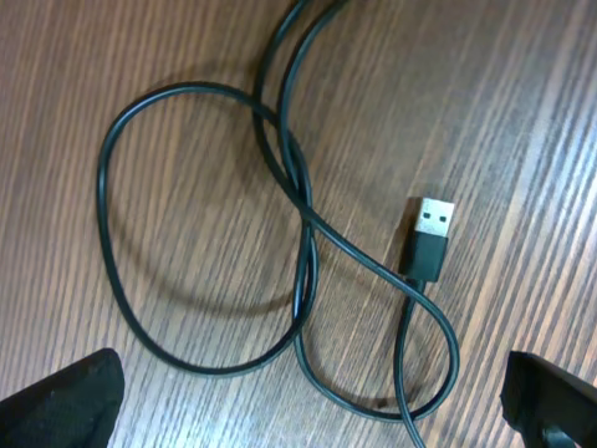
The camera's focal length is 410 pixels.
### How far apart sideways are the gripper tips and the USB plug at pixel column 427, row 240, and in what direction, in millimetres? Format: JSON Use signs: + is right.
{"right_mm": 38}

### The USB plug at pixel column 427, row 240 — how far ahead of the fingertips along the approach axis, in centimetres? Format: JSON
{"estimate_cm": 5.7}

